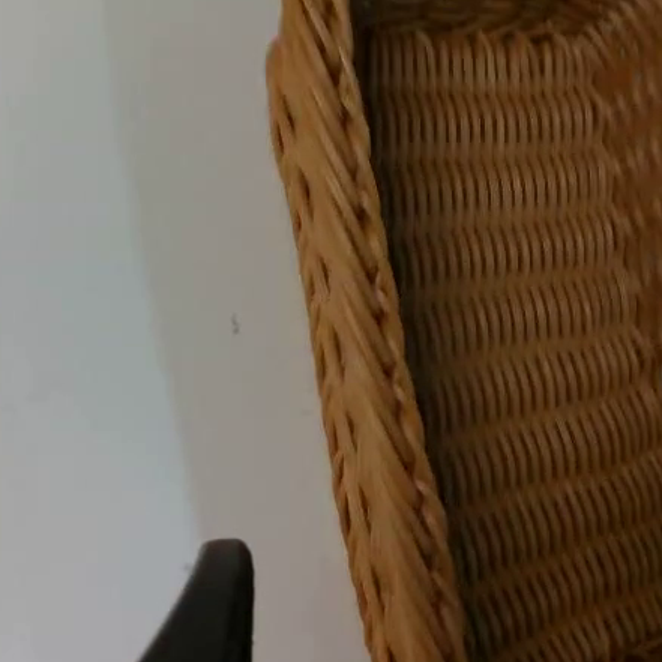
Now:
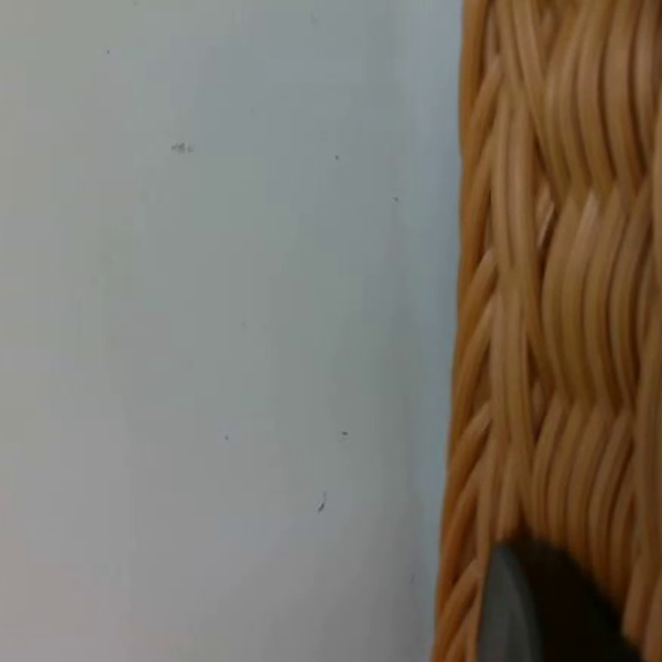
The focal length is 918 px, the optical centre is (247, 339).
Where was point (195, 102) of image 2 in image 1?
[214, 512]
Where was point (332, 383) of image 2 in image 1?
out of view
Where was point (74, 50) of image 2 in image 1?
[95, 499]
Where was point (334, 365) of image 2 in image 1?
out of view
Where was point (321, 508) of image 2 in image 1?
out of view
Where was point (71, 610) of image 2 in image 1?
out of view
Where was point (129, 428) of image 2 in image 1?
out of view
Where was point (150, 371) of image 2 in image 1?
out of view
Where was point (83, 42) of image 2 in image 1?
[103, 490]
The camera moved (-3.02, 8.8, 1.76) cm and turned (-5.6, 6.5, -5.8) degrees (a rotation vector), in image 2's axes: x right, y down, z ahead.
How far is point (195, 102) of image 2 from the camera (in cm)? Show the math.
In image 1: (214, 512)
Lens distortion: small
With the camera's turn undone = (214, 512) rotated by (5.6, -6.5, 5.8) degrees = (97, 413)
Shift in y = 413 - 102 = 311 px
Pixels from centre = 413 - 339 = 74 px
Depth = (focal length * move down - pixels from centre * move ahead) / shift = (918 * 8.8 - 74 * 1.76) / 311 = (8078.4 - 130.24) / 311 = 7948.16 / 311 = 25.6 cm
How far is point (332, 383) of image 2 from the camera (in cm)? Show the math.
In image 1: out of view, so can't triangulate
Depth by eye ≈ 28.4 cm
